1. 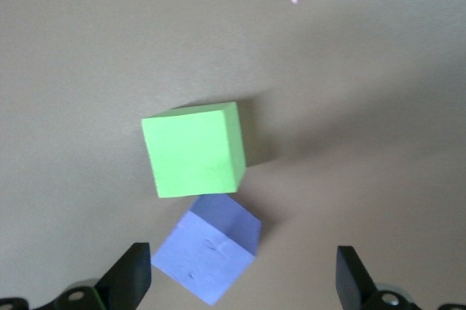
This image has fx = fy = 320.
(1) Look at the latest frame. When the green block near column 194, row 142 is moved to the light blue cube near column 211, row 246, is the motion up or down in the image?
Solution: down
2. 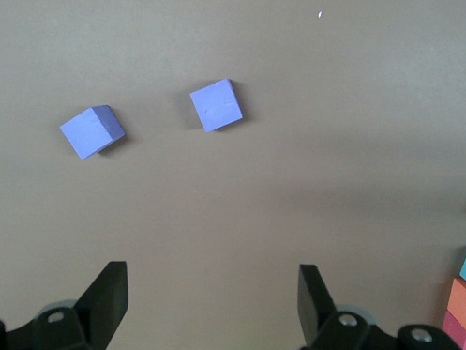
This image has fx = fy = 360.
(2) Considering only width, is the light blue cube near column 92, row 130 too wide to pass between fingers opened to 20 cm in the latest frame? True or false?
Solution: false
